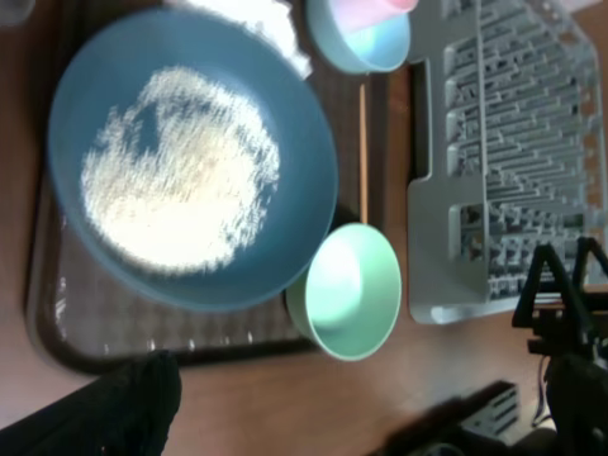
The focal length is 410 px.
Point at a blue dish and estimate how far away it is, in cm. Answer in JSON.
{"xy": [161, 38], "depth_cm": 27.5}
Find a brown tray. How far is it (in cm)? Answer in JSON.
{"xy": [96, 324], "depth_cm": 25.8}
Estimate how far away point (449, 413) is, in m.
0.530
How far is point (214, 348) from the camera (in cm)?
31.2
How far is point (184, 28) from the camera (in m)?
0.279
